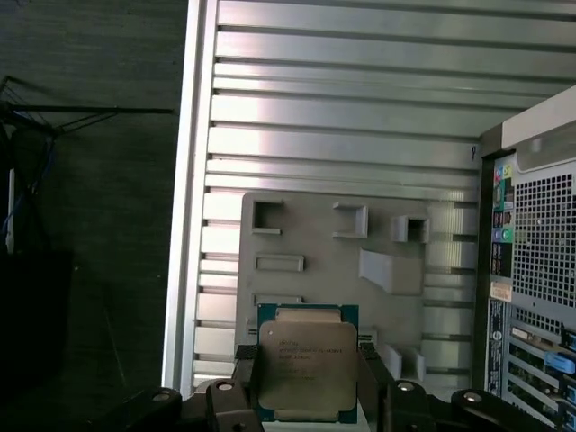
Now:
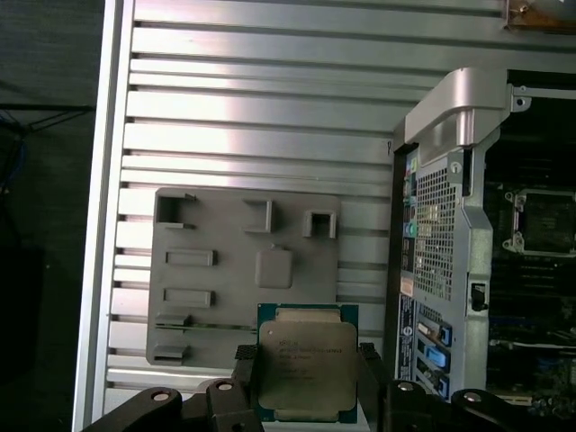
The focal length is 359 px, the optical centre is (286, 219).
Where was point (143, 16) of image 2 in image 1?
[228, 21]
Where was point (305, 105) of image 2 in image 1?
[390, 111]
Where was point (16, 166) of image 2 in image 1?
[45, 168]
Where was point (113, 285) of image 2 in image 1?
[198, 291]
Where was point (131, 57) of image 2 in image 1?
[215, 61]
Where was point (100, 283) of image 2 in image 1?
[185, 288]
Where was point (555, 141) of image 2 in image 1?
out of view
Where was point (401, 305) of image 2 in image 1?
[490, 310]
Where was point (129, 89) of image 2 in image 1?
[212, 93]
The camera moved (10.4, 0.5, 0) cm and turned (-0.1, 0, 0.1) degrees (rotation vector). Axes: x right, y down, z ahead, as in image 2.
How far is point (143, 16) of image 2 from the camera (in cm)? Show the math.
Match in image 1: (228, 21)
Lens distortion: small
Without the rotation = (228, 21) rotated by (0.1, 0, -0.1) degrees = (228, 20)
Parallax in x = 228 - 143 = 85 px
Pixels from centre = 228 - 286 = -58 px
Depth = (focal length * move right - pixels from centre * move ahead) / parallax = (359 * 10.4 - (-58) * 0) / 85 = (3733.6 - 0) / 85 = 3733.6 / 85 = 43.9 cm
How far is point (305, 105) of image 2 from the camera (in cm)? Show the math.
Match in image 1: (390, 111)
Lens distortion: small
Without the rotation = (390, 111) rotated by (0.1, 0, -0.1) degrees = (390, 110)
Parallax in x = 390 - 305 = 85 px
Pixels from centre = 390 - 286 = 104 px
Depth = (focal length * move right - pixels from centre * move ahead) / parallax = (359 * 10.4 - 104 * 0) / 85 = (3733.6 - 0) / 85 = 3733.6 / 85 = 43.9 cm
